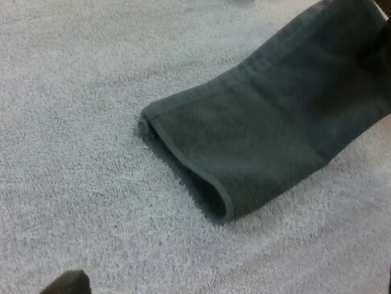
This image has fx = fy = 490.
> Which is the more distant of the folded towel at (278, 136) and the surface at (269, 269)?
the folded towel at (278, 136)
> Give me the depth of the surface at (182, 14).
49.1 cm
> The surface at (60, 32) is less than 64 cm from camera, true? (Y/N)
Y
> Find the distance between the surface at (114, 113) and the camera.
39.0 cm
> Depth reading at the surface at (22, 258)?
30.6 cm
